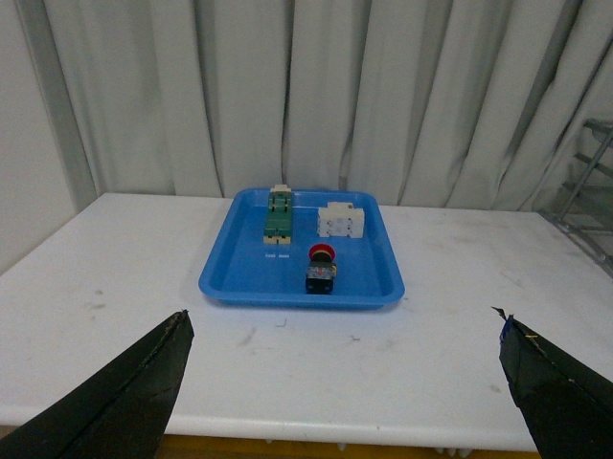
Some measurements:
Please tell me the depth of the button as seen from the camera. -> About 0.506 meters
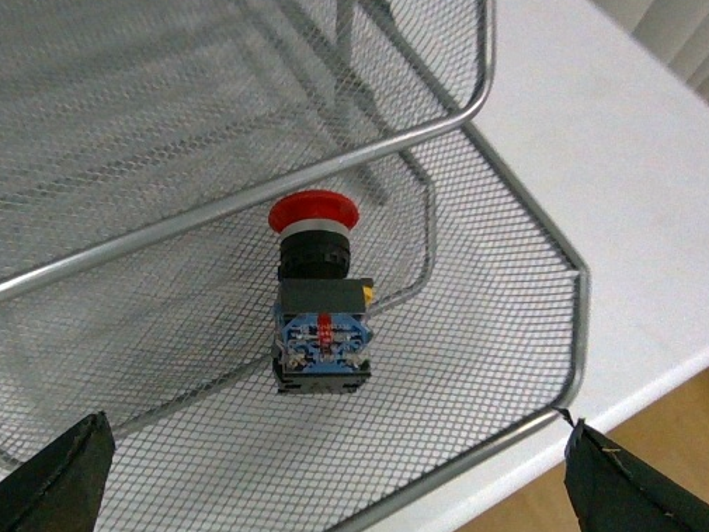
Please tell me the depth of the button seen at [317, 301] as seen from the camera. -> About 0.218 meters
